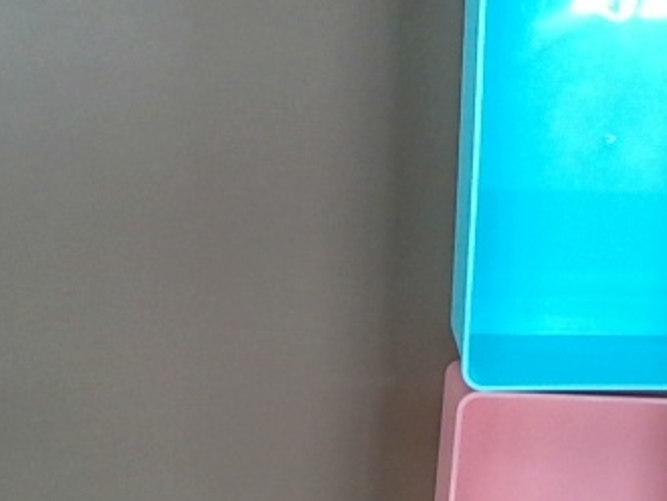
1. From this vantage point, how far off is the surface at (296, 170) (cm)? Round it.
59
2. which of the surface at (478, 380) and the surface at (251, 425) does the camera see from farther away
surface at (251, 425)
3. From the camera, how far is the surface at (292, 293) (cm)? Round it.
61
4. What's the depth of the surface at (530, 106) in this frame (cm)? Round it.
59
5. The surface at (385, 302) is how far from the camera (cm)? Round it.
61
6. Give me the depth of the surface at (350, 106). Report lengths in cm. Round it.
58
